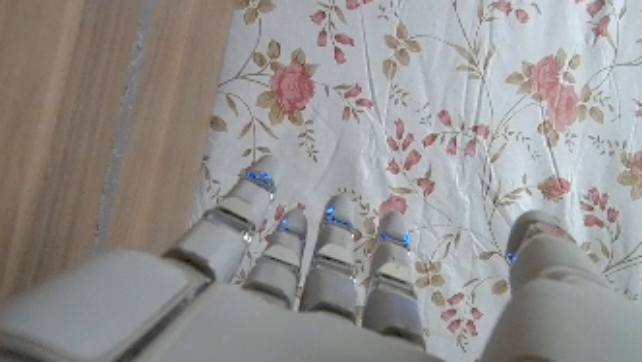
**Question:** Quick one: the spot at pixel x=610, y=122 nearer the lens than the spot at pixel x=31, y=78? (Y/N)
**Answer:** N.

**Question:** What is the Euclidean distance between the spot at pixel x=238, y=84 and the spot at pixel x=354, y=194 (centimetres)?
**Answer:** Approximately 19.7 cm.

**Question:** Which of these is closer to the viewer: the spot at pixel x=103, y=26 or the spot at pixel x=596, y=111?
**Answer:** The spot at pixel x=103, y=26.

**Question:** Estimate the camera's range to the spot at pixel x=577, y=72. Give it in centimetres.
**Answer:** Approximately 61.0 cm.

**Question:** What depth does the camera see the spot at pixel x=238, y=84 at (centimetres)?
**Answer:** Approximately 55.5 cm.

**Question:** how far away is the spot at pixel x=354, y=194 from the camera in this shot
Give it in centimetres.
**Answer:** Approximately 56.7 cm.

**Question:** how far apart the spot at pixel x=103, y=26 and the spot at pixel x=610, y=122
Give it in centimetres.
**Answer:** Approximately 65.5 cm.

